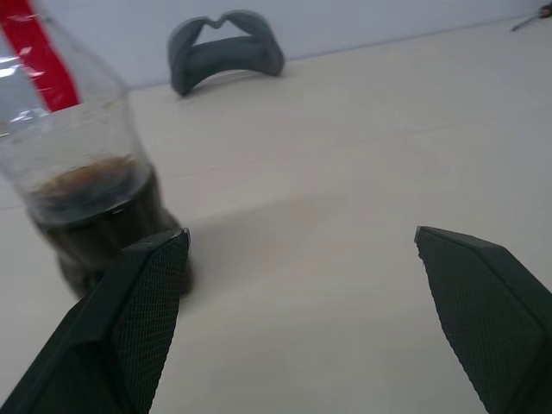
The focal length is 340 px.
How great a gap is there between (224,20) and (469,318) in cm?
46.5

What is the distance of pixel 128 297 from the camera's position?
62 millimetres

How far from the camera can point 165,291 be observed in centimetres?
8.0

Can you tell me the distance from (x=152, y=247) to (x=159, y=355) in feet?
0.079

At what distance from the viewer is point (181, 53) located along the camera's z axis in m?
0.468

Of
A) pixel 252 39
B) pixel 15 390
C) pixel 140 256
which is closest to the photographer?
pixel 15 390

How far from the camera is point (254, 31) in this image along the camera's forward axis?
0.460 m

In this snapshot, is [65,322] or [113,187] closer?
[65,322]

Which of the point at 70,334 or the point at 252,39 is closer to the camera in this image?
the point at 70,334

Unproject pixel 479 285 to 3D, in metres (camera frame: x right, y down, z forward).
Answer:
(0.043, 0.017, 0.072)

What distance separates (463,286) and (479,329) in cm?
1.0

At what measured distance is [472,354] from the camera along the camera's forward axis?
0.243 feet

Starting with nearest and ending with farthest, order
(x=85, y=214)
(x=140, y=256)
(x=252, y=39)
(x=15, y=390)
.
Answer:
(x=15, y=390) → (x=140, y=256) → (x=85, y=214) → (x=252, y=39)

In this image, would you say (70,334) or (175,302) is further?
(175,302)

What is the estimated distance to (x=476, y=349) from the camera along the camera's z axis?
7.3cm

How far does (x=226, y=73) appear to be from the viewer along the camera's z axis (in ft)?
1.713

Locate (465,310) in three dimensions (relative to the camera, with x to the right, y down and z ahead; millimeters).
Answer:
(43, 23, 77)

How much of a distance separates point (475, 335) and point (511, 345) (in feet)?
0.035

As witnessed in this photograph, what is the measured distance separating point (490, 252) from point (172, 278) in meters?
0.075

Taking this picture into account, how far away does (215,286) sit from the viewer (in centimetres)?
17.7

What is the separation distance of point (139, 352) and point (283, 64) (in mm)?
486

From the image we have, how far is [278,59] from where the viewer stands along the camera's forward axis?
477mm

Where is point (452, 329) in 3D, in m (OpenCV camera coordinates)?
(0.044, 0.030, 0.082)
